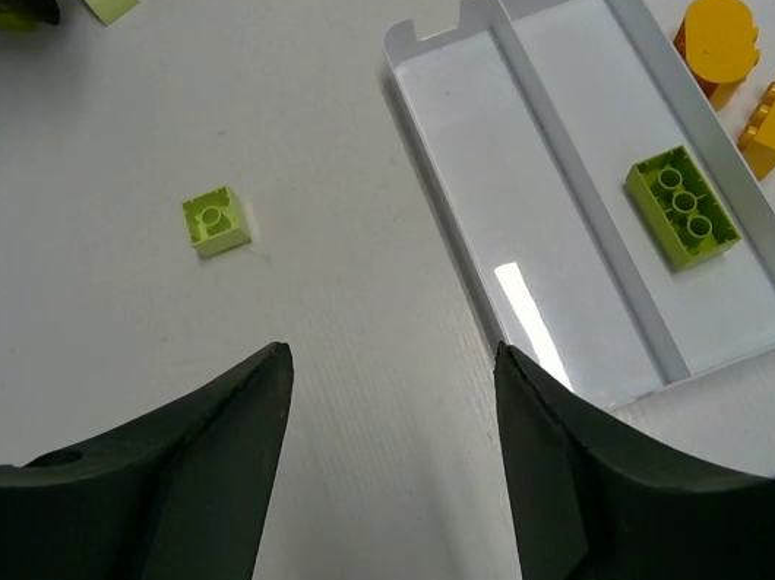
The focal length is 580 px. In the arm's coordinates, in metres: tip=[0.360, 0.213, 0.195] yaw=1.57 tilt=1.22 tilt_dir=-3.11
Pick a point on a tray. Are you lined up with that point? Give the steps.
Tray: at (505, 184)
Going straight down, the gripper lands at: (431, 429)
Offset right in the image ≈ 0.046 m
Offset up in the image ≈ 0.148 m
Image right, in the arm's axes = (cos(yaw), sin(yaw)) = (cos(1.57), sin(1.57)) = (0.001, 1.000)
Image up, in the arm's axes = (-sin(yaw), cos(yaw)) = (-1.000, 0.001)
Move = offset right × image right + offset up × image up = 0.046 × (0.001, 1.000) + 0.148 × (-1.000, 0.001) = (-0.148, 0.046) m
New position = tip + move = (0.360, 0.213) + (-0.148, 0.046) = (0.212, 0.259) m
Distance to move = √((-0.148)² + 0.046²) = 0.155 m
Lined up (within 0.02 m)? 0.155 ≥ 0.02, so no
